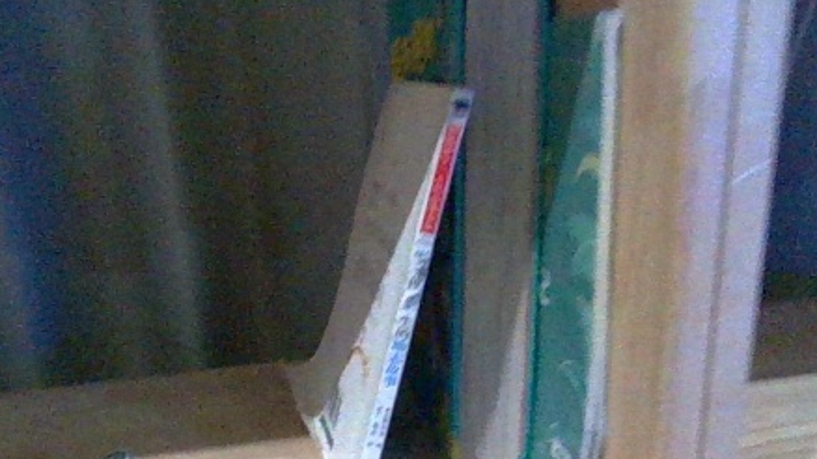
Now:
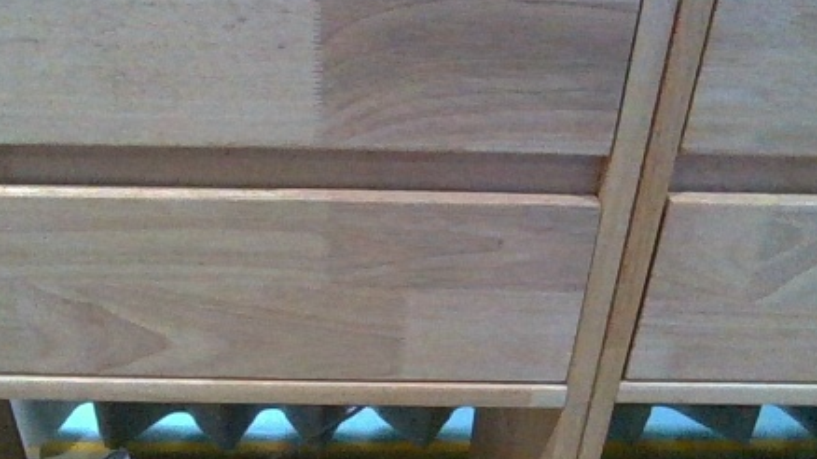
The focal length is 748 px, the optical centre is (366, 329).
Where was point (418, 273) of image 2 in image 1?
out of view
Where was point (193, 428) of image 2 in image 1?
out of view
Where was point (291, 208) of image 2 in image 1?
out of view
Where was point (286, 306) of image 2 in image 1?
out of view
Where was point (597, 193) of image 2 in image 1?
out of view
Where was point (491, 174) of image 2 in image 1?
out of view
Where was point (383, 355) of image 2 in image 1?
out of view
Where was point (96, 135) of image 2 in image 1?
out of view
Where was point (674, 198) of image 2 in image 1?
out of view
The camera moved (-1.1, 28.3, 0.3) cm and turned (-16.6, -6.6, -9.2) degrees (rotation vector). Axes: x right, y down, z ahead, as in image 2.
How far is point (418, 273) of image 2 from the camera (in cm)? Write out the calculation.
In image 1: out of view, so can't triangulate
Estimated depth ~ 45.1 cm
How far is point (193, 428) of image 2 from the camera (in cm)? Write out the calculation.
In image 1: out of view, so can't triangulate
Estimated depth ~ 101.3 cm
